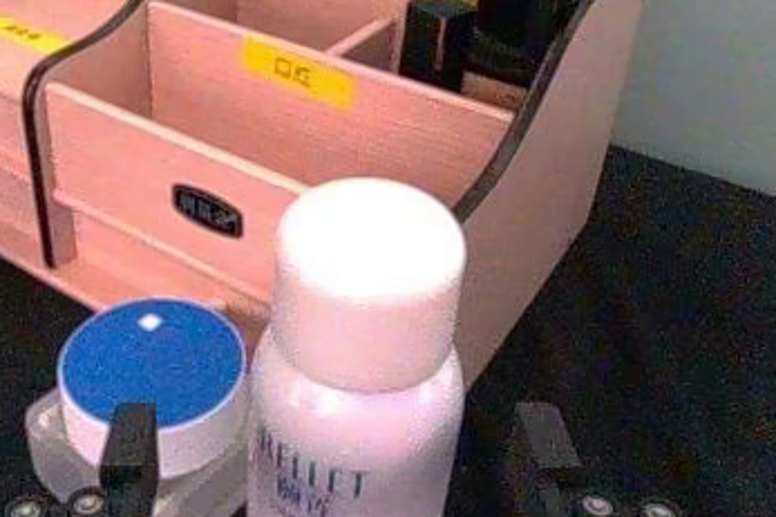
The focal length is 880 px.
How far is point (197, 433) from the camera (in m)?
0.239
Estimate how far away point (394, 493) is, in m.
0.169
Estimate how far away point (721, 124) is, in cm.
45.4
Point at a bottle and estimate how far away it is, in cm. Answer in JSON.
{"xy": [356, 381], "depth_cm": 15.9}
